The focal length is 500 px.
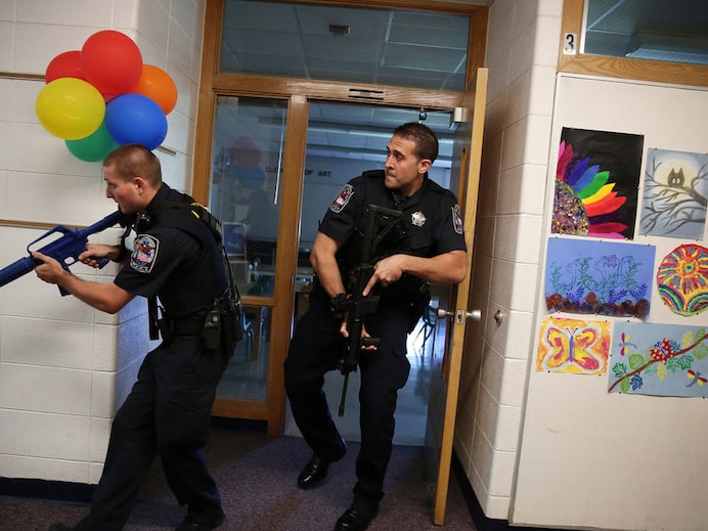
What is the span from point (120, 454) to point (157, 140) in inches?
44.2

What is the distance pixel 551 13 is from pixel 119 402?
7.60 feet

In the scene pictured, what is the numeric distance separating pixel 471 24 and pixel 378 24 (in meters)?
0.52

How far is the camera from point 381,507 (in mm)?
2214

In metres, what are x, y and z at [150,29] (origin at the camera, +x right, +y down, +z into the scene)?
(-0.83, -0.96, 2.04)

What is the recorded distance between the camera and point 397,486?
94.8 inches

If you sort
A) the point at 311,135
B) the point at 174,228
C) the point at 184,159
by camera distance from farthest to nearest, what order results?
the point at 311,135 → the point at 184,159 → the point at 174,228

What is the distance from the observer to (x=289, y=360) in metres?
2.23

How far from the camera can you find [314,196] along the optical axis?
1153cm

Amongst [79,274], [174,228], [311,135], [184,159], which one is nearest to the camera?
[174,228]

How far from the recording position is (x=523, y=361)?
2012 mm

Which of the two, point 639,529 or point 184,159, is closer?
point 639,529

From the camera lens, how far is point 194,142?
2.76 metres

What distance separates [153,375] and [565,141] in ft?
5.81

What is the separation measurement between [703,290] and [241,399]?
2.35 metres

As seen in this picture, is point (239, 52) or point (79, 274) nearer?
point (79, 274)

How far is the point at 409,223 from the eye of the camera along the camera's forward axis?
206 cm

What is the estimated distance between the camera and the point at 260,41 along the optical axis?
2810 mm

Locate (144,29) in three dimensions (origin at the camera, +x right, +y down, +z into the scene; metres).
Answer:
(-0.83, -0.93, 1.98)

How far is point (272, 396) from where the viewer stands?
287 cm

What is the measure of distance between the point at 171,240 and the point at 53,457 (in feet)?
3.71

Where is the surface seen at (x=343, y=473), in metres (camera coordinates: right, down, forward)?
(-0.05, 1.03, 2.49)

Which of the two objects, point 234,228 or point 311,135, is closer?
point 234,228
